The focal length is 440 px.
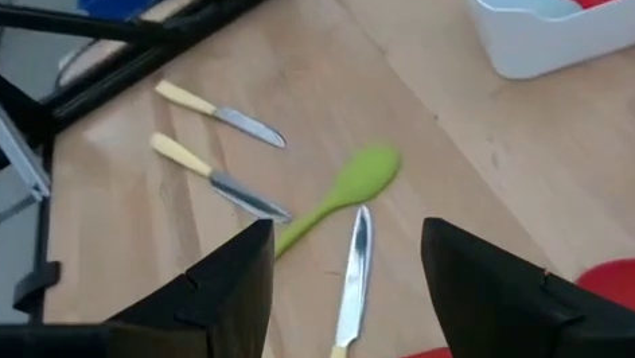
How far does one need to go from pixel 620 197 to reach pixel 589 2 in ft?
0.479

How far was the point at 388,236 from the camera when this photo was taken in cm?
33.3

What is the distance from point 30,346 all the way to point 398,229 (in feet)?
1.017

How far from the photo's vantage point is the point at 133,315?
6.0 cm

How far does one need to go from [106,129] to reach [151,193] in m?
0.156

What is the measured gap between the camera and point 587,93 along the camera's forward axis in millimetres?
330

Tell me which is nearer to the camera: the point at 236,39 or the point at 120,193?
the point at 120,193

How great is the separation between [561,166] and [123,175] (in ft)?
1.422

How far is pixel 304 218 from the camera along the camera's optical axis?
36.2cm

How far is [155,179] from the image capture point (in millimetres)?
466

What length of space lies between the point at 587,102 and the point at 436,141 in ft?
0.364

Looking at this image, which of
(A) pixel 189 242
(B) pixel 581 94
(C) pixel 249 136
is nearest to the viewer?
(B) pixel 581 94

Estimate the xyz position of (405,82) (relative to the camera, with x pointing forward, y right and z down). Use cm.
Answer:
(40.2, 8.1, -8.9)

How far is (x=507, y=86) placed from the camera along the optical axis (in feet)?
1.179

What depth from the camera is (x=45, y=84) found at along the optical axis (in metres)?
0.627

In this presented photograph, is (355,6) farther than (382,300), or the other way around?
(355,6)

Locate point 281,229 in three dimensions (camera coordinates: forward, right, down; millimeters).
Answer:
(371, -30, 42)

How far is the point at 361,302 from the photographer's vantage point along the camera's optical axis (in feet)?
1.023

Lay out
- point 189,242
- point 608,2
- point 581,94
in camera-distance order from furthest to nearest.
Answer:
1. point 189,242
2. point 581,94
3. point 608,2

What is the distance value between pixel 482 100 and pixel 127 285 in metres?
0.357

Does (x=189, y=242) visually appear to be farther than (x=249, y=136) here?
No

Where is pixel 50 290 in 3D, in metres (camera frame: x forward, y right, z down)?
(0.443, -0.275, 0.114)

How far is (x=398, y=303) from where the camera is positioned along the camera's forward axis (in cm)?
30.5
